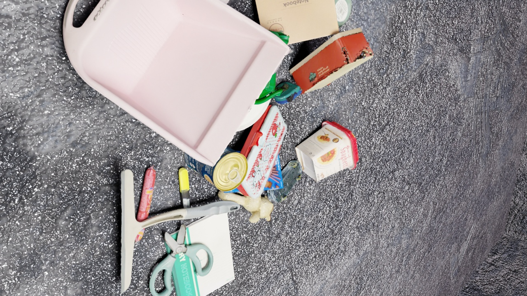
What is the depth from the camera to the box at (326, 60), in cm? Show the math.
Edge pixels: (295, 81), (365, 38)
Physical size across the view ≈ 17.3 cm
Apparent size = sqrt((365 - 295)^2 + (81 - 38)^2) = 82 px
Focal length ≈ 380 px
Depth = focal length * physical size / apparent size = 380 * 17.3 / 82 = 80.2 cm
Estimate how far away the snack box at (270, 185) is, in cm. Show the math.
Edge pixels: (225, 192), (279, 155)
Physical size across the view ≈ 14.2 cm
Apparent size = sqrt((279 - 225)^2 + (192 - 155)^2) = 65 px
Depth = focal length * physical size / apparent size = 380 * 14.2 / 65 = 83.0 cm
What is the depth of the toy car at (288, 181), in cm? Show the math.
Edge pixels: (299, 162), (272, 200)
Physical size across the view ≈ 11.5 cm
Apparent size = sqrt((299 - 272)^2 + (200 - 162)^2) = 47 px
Depth = focal length * physical size / apparent size = 380 * 11.5 / 47 = 93.0 cm
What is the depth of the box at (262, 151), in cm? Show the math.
Edge pixels: (278, 107), (242, 193)
Physical size across the view ≈ 19.5 cm
Apparent size = sqrt((278 - 242)^2 + (193 - 107)^2) = 93 px
Depth = focal length * physical size / apparent size = 380 * 19.5 / 93 = 79.7 cm
